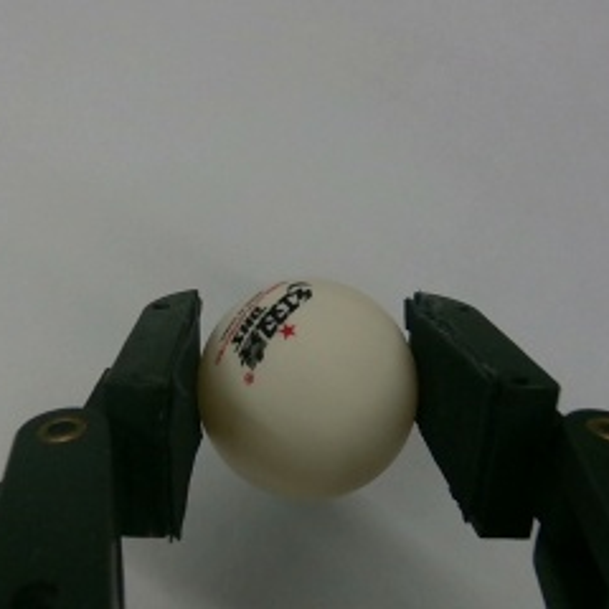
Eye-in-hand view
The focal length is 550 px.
[INFO] true width of the white table tennis ball: 3.5 cm
